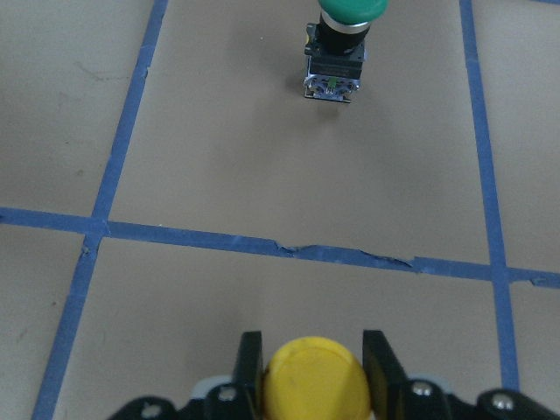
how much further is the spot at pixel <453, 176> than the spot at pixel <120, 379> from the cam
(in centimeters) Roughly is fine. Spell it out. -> Five centimetres
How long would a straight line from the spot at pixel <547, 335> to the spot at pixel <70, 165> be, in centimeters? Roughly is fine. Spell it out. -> Thirty centimetres
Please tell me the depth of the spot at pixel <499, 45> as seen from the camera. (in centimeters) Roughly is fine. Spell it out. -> Thirty-one centimetres
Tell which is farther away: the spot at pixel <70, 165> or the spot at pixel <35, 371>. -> The spot at pixel <70, 165>
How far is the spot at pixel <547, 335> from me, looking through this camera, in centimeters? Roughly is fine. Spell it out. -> Twenty-three centimetres
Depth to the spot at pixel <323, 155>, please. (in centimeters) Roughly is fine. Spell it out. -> Twenty-six centimetres
